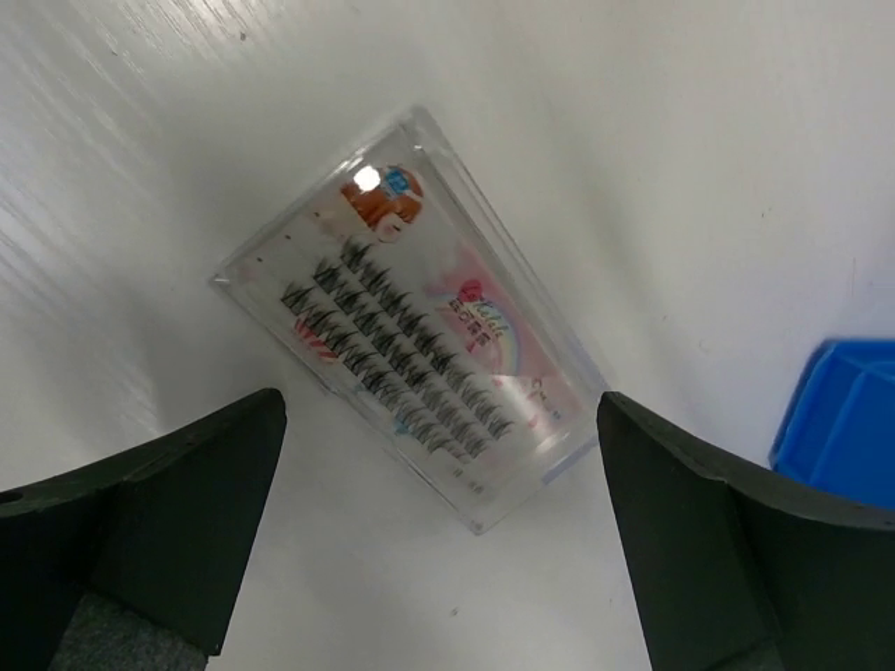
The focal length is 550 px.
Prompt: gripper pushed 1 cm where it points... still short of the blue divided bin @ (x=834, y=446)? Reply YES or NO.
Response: YES.

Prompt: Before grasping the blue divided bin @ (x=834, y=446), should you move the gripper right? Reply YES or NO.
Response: YES.

